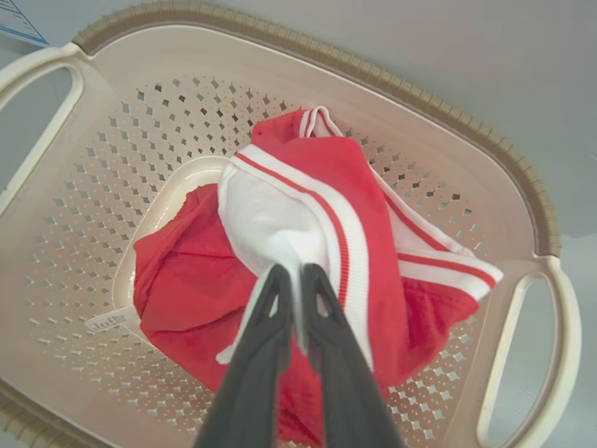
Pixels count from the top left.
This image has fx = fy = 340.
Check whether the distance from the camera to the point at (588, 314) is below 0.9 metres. Yes
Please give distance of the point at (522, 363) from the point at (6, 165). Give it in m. 0.551 metres
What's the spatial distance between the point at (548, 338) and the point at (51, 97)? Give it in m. 0.567 metres
